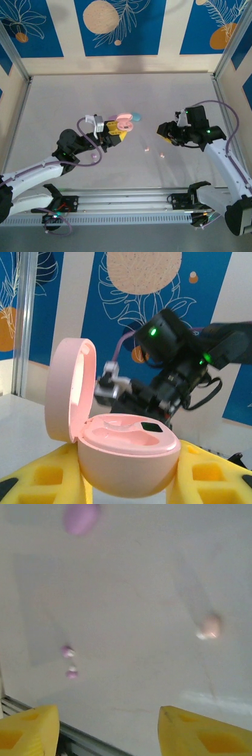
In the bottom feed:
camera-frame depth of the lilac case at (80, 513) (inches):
12
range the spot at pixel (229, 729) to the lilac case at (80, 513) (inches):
12
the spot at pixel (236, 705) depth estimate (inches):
9
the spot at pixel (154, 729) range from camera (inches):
12
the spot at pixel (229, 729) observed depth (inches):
3
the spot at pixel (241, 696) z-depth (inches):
9
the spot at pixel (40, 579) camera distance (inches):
18
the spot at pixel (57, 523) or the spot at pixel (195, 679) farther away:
spot at pixel (57, 523)
